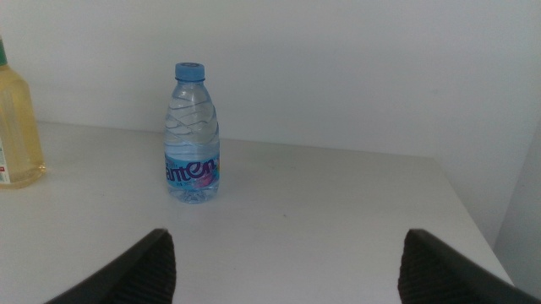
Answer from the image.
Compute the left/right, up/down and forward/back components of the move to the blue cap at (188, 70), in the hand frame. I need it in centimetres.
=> To get to the blue cap at (188, 70): 10.0cm to the left, 0.8cm up and 33.3cm forward.
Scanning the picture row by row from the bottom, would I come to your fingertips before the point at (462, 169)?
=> Yes.
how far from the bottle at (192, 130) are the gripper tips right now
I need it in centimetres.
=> The gap is 34.4cm.
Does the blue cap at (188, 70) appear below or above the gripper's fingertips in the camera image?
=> The blue cap at (188, 70) appears above the gripper's fingertips in the camera image.
